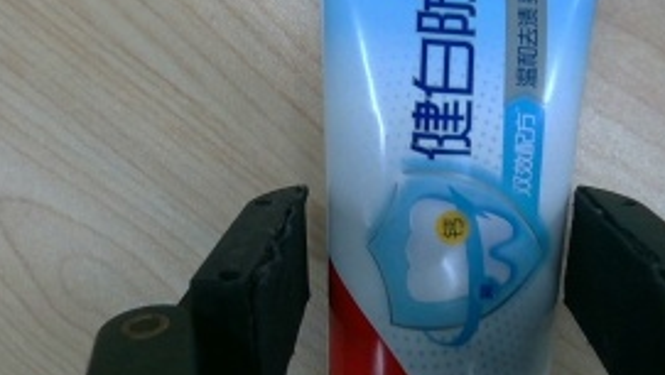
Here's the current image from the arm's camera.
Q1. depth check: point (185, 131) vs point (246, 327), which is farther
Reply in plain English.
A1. Point (185, 131) is the more distant one.

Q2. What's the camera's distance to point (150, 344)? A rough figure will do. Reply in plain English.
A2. Depth: 6 centimetres.

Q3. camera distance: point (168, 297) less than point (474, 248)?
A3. no

